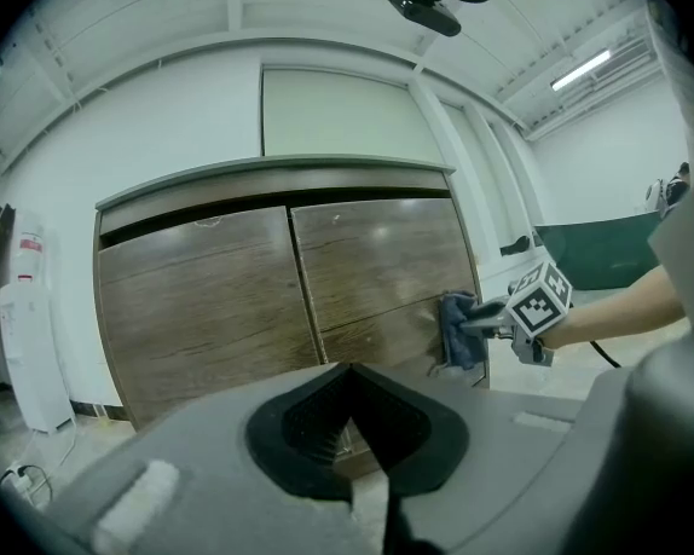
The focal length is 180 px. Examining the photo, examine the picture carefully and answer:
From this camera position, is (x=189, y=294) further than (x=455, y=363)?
No

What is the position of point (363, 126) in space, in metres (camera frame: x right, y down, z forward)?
(0.127, -1.159, 1.151)

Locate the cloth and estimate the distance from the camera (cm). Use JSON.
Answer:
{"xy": [457, 329], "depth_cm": 31.8}

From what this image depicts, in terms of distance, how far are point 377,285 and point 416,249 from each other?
110 mm

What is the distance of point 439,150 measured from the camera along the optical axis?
1376mm

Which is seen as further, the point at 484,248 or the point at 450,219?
the point at 484,248

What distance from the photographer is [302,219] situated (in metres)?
0.28

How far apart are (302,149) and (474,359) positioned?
1.32 m

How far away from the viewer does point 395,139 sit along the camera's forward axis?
1231 millimetres

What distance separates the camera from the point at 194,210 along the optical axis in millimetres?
226

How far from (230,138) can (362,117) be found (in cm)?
100.2

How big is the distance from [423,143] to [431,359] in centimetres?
175.9

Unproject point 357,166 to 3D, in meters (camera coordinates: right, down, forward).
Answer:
(0.020, -0.212, 0.314)

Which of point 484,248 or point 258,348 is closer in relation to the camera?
point 258,348

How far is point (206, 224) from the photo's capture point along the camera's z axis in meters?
0.23

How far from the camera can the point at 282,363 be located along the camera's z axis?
24.8cm

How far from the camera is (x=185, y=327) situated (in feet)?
0.68

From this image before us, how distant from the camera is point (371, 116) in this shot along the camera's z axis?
118.6cm
